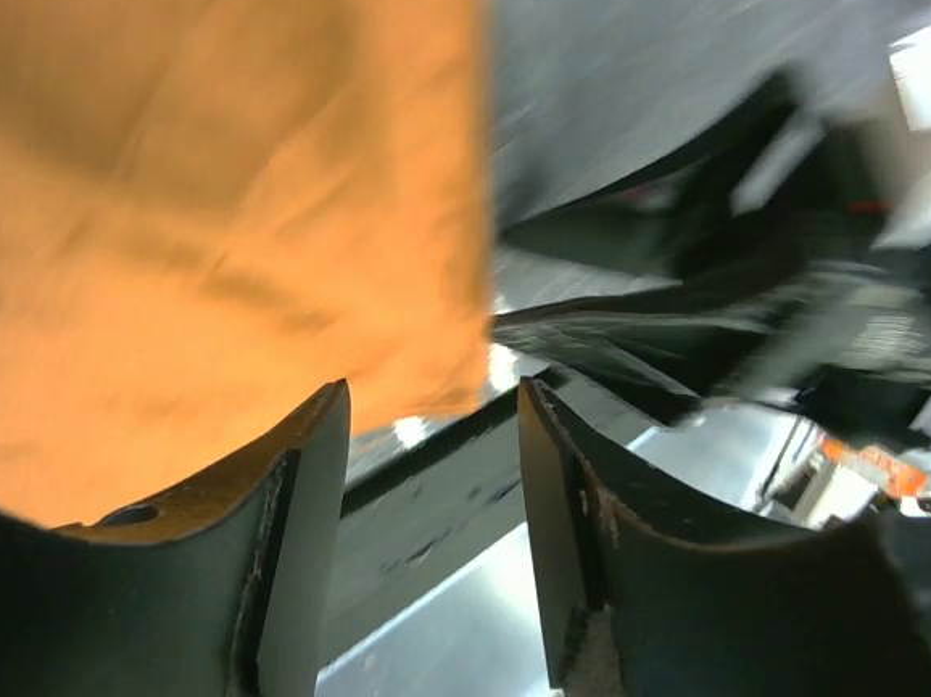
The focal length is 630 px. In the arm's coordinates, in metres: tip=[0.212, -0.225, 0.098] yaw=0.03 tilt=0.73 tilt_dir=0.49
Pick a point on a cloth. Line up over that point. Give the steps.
Cloth: pixel (158, 166)
Spot straight below the gripper: (271, 261)
Gap right in the image ≈ -0.028 m
Gap up in the image ≈ 0.039 m
Image right, in the arm's axes = (cos(yaw), sin(yaw)) = (cos(0.03), sin(0.03)) = (1.000, 0.030)
Image up, in the arm's axes = (-sin(yaw), cos(yaw)) = (-0.030, 1.000)
Move = gap right * image right + gap up * image up = -0.028 * (1.000, 0.030) + 0.039 * (-0.030, 1.000) = (-0.029, 0.038) m
Target = tip + move = (0.212, -0.225) + (-0.029, 0.038) = (0.183, -0.187) m
Distance to move = sqrt((-0.029)^2 + 0.038^2) = 0.048 m
Lined up before moving (within 0.02 m)? 0.048 >= 0.02, so no
